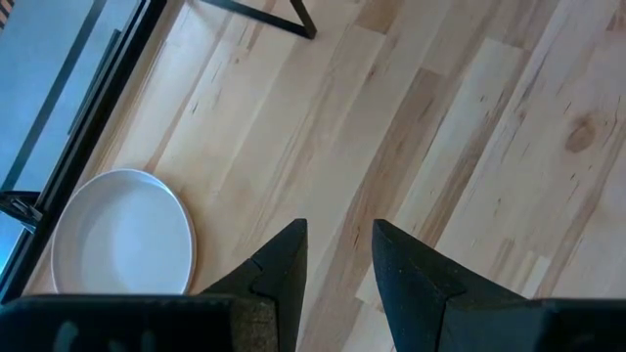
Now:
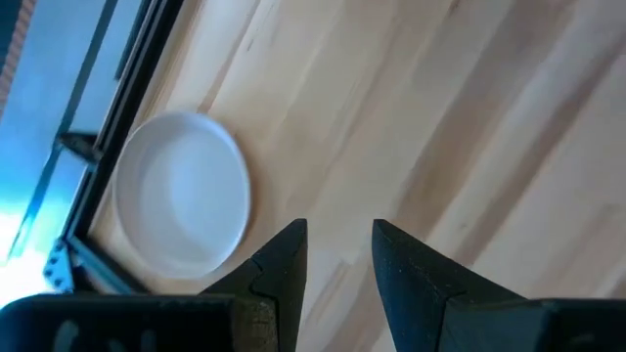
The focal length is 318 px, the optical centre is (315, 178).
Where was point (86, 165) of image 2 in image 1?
[24, 225]
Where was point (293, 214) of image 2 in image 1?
[237, 266]
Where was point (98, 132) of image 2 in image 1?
[40, 190]
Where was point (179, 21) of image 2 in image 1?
[129, 85]
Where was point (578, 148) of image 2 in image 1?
[482, 192]
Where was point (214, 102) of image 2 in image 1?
[160, 160]
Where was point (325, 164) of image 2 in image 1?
[265, 216]
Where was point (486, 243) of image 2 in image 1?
hidden
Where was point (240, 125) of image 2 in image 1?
[185, 181]
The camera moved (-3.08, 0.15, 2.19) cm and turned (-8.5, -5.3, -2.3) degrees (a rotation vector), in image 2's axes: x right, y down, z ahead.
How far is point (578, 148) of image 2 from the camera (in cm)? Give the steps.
Same point in image 1: (482, 192)
Lens distortion: small
Corrected for the turn = (482, 192) rotated by (8.5, 5.3, 2.3) degrees = (522, 152)
Parallax in x = 522 − 578 = -56 px
Pixels from centre = 522 − 315 = 207 px
Depth = (focal length × move right − pixels from centre × move ahead) ÷ parallax = (318 × (-3.08) − 207 × 2.19) ÷ (-56) = (-979.44 − 453.33) ÷ (-56) = -1432.77 ÷ (-56) = 25.6 cm
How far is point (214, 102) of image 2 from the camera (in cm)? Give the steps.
Same point in image 1: (160, 160)
Lens distortion: small
Corrected for the turn = (160, 160) rotated by (8.5, 5.3, 2.3) degrees = (194, 108)
Parallax in x = 194 − 214 = -20 px
Pixels from centre = 194 − 315 = -121 px
Depth = (focal length × move right − pixels from centre × move ahead) ÷ parallax = (318 × (-3.08) − (-121) × 2.19) ÷ (-20) = (-979.44 − (-264.99)) ÷ (-20) = -714.45 ÷ (-20) = 35.7 cm
